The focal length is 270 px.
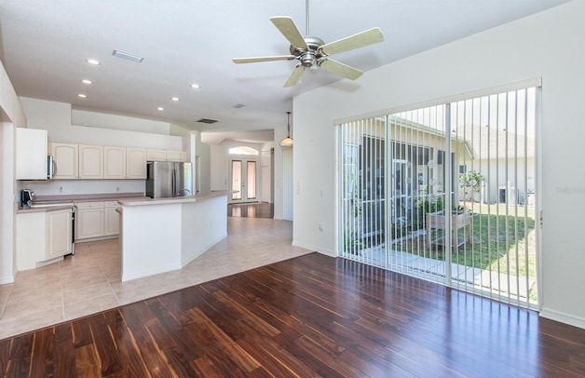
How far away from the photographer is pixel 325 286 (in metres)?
3.27

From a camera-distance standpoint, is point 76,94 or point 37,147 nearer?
point 37,147

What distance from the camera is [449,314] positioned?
102 inches

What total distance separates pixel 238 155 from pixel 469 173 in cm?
1093

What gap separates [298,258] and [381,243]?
53.2 inches

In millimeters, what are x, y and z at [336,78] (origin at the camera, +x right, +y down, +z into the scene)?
(698, -1745, 4225)

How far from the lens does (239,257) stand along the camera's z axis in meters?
4.46

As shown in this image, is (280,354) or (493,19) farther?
(493,19)

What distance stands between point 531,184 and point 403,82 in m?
1.86

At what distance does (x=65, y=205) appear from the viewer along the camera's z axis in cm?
432

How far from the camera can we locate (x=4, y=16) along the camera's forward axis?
100 inches

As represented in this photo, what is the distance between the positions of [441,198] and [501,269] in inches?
37.3

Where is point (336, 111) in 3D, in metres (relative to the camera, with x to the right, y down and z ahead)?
(0.73, -1.29, 4.42)

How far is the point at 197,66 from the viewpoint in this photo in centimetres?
370

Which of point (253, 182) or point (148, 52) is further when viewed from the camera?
point (253, 182)

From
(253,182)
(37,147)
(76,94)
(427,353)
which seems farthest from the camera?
(253,182)

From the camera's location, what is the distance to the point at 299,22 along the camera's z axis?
8.74 feet

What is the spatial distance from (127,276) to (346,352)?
289 centimetres

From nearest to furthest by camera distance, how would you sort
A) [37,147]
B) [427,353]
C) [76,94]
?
[427,353] < [37,147] < [76,94]

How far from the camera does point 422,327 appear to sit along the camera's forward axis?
2354 mm

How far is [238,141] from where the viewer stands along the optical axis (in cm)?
1265

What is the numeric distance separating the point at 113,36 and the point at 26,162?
267cm

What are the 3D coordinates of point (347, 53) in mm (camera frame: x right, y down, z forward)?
(682, -1669, 3293)
